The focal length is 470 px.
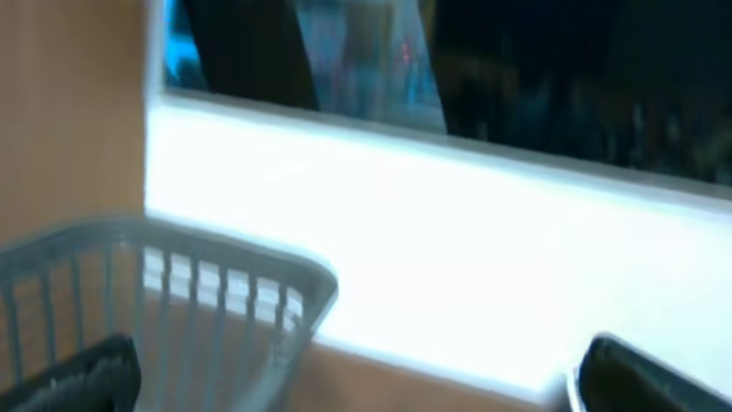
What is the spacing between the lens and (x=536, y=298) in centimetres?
72.1

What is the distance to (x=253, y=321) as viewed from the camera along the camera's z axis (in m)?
0.49

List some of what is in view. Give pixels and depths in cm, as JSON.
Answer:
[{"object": "pale wall", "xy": [469, 268], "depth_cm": 73.2}]

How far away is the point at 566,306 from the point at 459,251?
7.15 inches

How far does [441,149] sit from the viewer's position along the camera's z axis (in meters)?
0.70

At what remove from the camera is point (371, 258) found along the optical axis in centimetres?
76.5

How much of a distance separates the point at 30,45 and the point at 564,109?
70.7 cm

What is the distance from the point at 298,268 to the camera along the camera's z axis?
18.19 inches

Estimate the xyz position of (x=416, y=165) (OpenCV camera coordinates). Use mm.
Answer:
(77, -62, 710)

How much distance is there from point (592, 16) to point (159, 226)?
0.62 meters

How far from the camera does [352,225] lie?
757 mm

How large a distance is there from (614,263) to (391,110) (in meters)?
0.40

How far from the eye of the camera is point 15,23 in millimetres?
520

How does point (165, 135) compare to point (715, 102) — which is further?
point (165, 135)

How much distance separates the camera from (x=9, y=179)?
21.91 inches

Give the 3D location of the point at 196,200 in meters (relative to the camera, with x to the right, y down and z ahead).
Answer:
(-0.297, -0.009, 0.808)
